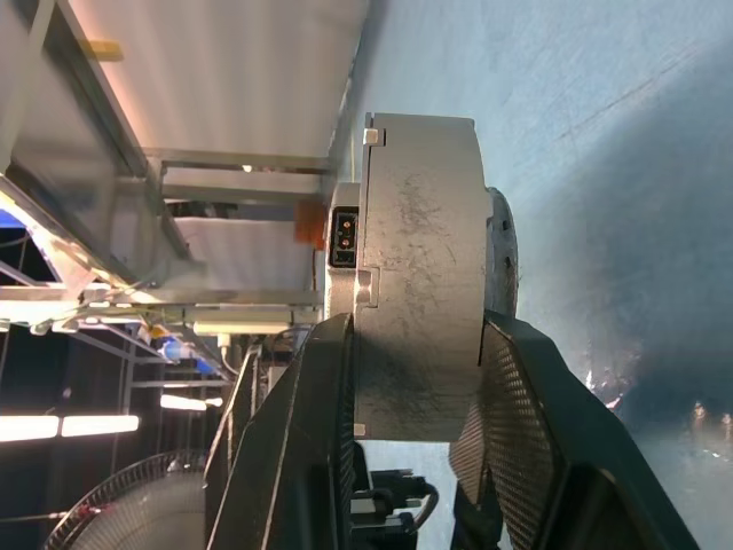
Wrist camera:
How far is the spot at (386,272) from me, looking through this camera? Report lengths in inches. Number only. 3.5
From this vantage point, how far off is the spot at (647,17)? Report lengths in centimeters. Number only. 15.0
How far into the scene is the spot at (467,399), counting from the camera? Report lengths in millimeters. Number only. 93
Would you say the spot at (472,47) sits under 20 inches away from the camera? Yes
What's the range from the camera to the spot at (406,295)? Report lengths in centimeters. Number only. 8.9
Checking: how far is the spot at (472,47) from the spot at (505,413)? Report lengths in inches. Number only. 11.3
